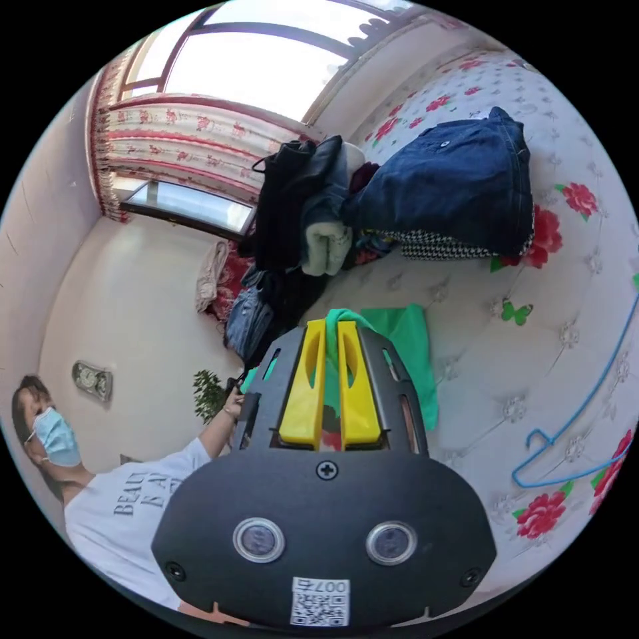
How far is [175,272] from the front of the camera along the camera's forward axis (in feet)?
5.535

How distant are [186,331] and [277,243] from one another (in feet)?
5.660

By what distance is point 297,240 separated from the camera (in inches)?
18.82

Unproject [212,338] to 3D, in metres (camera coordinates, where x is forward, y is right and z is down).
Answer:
(1.787, -1.111, 0.147)

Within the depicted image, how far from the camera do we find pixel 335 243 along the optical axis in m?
0.468

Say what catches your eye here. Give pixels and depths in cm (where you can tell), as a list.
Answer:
- wall clock (92,381)
- white T-shirt (127,512)
- potted plant (210,394): 134.7 cm
- blue hanger (565,439)

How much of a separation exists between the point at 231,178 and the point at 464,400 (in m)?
2.115

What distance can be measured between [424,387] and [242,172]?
6.550 feet

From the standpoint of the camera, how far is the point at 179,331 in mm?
1600

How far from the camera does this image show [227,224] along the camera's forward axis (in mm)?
1642

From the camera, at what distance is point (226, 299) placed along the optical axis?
1540mm

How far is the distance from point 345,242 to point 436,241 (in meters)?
0.231

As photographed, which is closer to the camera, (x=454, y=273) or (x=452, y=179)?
(x=452, y=179)

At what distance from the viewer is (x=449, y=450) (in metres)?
0.223

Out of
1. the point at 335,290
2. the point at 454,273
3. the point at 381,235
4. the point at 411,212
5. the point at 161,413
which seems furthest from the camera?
the point at 161,413

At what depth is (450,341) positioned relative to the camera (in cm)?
29.3

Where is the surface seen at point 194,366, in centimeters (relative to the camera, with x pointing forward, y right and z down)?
(159.8, -122.8, 41.7)
